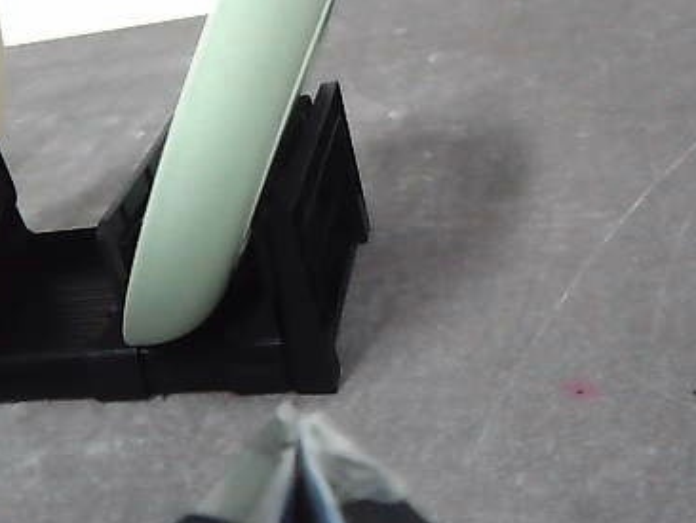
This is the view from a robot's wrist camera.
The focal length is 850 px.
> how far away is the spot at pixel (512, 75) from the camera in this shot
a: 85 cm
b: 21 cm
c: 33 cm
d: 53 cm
d
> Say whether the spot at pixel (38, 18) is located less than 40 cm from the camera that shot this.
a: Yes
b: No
b
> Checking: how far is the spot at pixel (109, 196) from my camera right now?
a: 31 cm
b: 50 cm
b
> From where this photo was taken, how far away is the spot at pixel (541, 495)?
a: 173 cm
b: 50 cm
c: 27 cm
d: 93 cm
c
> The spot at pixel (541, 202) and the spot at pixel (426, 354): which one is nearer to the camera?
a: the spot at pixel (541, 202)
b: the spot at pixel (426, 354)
b
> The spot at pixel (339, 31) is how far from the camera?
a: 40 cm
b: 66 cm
b
